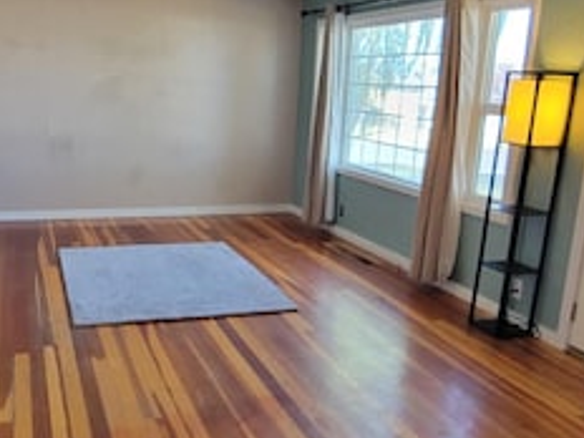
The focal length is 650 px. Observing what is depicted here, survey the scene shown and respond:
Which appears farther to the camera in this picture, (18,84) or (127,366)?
(18,84)

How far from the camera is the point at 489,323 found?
4.17 m

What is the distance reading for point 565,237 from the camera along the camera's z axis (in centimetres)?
388

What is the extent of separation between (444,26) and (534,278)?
172 centimetres

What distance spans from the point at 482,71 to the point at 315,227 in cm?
247

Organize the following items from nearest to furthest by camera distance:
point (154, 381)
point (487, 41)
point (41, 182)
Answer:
point (154, 381), point (487, 41), point (41, 182)

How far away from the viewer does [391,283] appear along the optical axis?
4928 millimetres

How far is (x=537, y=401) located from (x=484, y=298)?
50.1 inches

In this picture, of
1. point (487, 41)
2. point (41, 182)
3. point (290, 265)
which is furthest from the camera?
point (41, 182)

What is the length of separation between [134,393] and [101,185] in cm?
387

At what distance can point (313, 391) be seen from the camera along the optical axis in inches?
124

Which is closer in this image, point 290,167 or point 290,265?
point 290,265

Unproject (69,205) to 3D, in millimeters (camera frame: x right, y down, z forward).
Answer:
(-2303, -143, 6335)

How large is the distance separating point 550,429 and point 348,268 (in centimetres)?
239

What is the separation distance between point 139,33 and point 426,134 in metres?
2.95

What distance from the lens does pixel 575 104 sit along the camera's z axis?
3.79 metres

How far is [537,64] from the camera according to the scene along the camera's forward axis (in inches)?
158

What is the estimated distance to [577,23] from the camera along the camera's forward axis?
148 inches

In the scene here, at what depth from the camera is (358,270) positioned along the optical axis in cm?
519

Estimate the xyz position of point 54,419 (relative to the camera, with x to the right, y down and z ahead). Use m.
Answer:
(-1.04, 0.87, 2.64)

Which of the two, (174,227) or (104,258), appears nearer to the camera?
(104,258)

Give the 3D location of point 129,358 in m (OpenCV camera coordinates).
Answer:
(-0.87, 0.74, 3.30)

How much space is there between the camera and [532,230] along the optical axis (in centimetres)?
409
